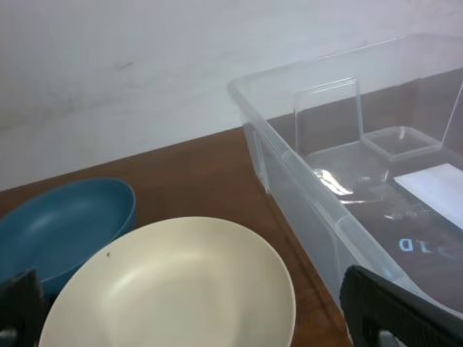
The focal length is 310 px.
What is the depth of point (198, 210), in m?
0.422
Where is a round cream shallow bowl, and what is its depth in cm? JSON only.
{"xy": [185, 285], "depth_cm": 31.4}
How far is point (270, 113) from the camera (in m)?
0.440
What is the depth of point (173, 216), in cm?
42.3
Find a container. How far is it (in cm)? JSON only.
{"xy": [373, 120], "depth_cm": 46.8}
